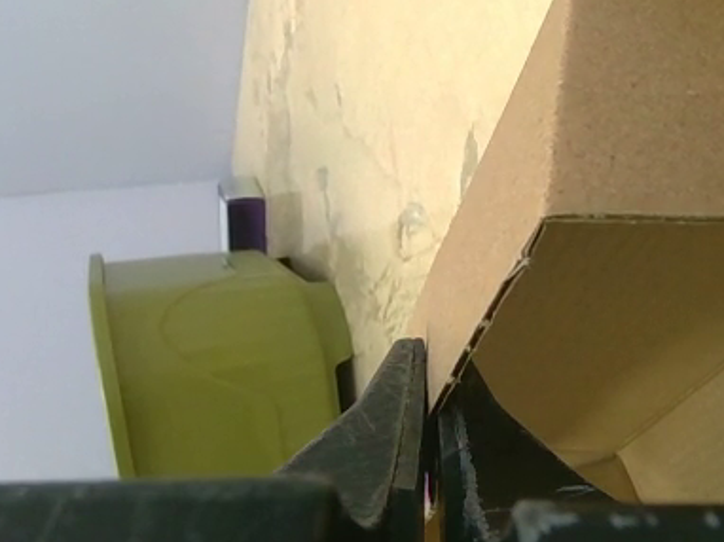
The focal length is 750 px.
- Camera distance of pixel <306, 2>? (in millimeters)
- 530 millimeters, roughly.
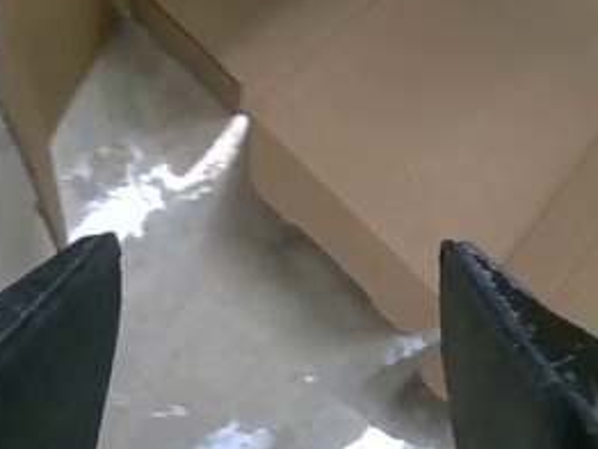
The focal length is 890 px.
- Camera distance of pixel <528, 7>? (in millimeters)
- 319 millimeters, roughly.
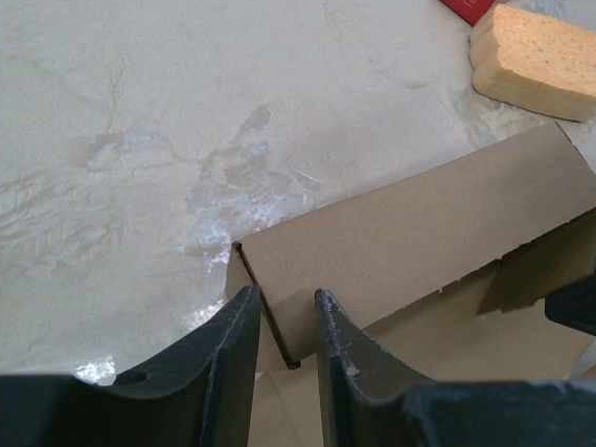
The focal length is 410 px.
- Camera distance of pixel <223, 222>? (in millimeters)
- 249 millimeters, roughly.
